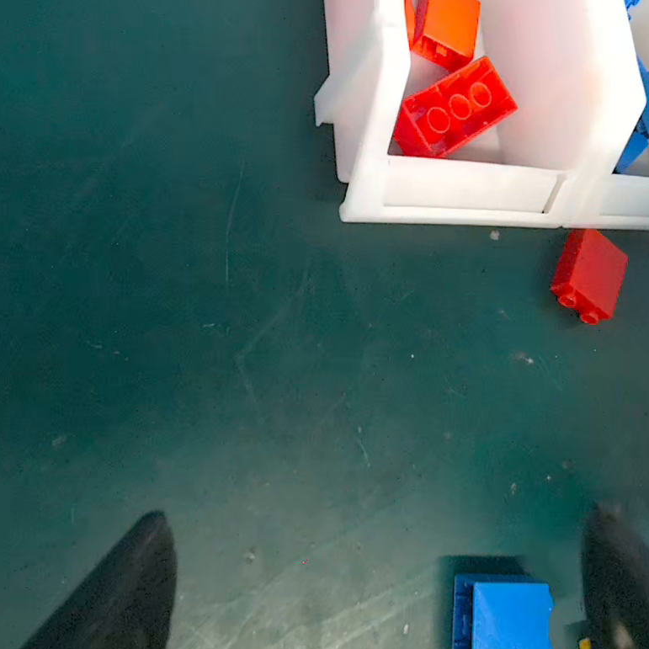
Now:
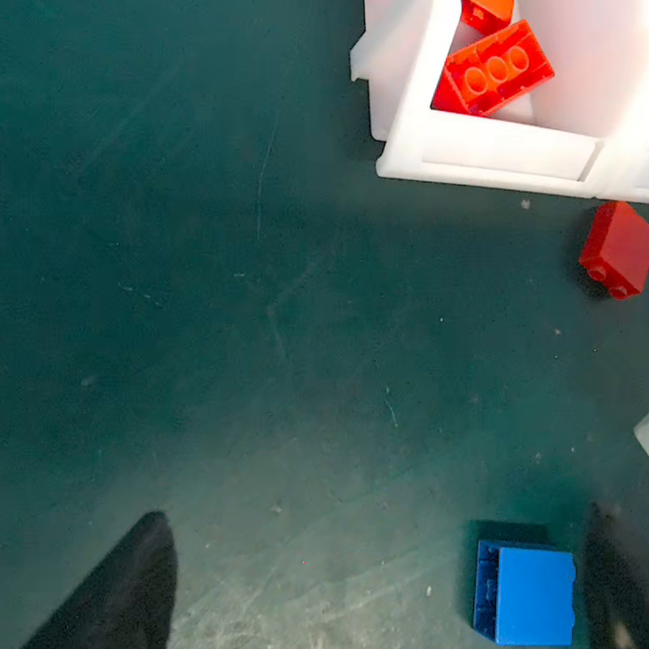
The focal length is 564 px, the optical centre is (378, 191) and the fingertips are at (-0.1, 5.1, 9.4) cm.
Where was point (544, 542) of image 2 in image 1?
[520, 573]
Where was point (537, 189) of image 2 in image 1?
[502, 223]
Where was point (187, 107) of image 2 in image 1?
[152, 163]
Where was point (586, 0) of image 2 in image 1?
[543, 36]
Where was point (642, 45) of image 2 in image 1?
[597, 81]
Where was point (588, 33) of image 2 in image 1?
[547, 68]
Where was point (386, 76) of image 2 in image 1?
[349, 120]
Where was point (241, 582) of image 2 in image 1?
[215, 632]
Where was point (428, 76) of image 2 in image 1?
[384, 125]
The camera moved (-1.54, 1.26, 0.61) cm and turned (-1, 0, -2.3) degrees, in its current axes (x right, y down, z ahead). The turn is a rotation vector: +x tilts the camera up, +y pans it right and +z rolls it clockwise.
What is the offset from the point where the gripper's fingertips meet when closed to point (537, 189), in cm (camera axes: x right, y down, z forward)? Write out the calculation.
Match in image 1: (502, 223)
Lens distortion: small
With the camera's turn undone = (502, 223) rotated by (1, 0, 2.3) degrees = (501, 218)
Disparity in x = 501 − 537 = -36 px
Pixels from centre = 501 − 378 = 123 px
Depth = (focal length × move right − pixels from centre × move ahead) / disparity = (564 × (-1.54) − 123 × 0.61) / (-36) = (-868.56 − 75.03) / (-36) = -943.59 / (-36) = 26.2 cm
Right of the camera = (x − centre x) × depth / focal length = (537 − 378) × 26.2 / 564 = 7.4 cm
Down from the camera = (y − centre y) × depth / focal length = (189 − 191) × 26.2 / 564 = -0.1 cm
Offset = (right, down, depth) − fingertips = (7.4, -0.1, 26.2) − (-0.1, 5.1, 9.4) = (7.5, -5.2, 16.8) cm
If I closed now, would that point be between the fingertips? no
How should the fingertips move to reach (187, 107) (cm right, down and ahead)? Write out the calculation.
Match in image 1: (152, 163)
Lens distortion: small, but non-square pixels can throw off triangulation
Depth by eye ≈ 22.5 cm
Right of the camera ≈ -7.6 cm
Down from the camera ≈ -3.2 cm
Offset = (right, down, depth) − fingertips = (-7.6, -3.2, 22.5) − (-0.1, 5.1, 9.4) = (-7.5, -8.3, 13.1) cm
If I closed now, would that point be between the fingertips? no
